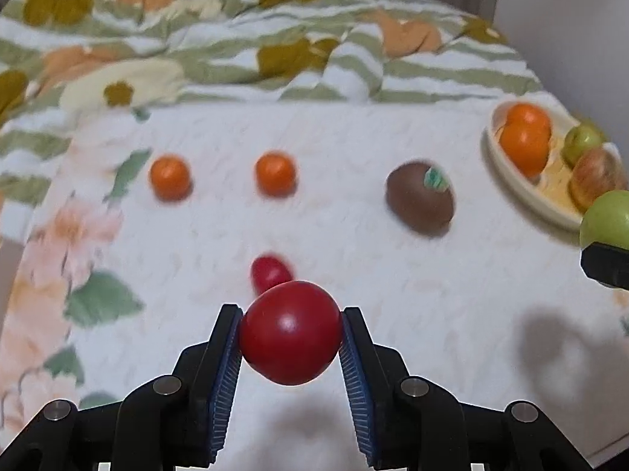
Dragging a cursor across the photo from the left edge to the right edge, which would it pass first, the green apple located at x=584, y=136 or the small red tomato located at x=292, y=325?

the small red tomato

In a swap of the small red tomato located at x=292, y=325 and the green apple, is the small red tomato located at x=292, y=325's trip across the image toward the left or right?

right

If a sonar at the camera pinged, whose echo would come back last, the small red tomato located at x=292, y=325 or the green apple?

the green apple

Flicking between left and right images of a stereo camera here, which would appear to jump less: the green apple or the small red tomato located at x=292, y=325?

the green apple

